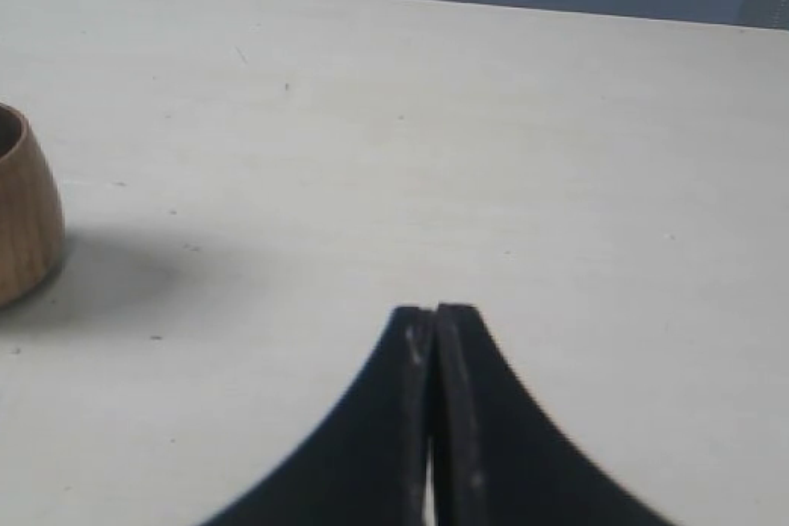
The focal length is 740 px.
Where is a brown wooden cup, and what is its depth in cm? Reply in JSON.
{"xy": [11, 216], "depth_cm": 30.5}
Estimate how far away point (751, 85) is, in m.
0.597
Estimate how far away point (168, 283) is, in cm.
35.7
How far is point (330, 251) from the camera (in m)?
0.386
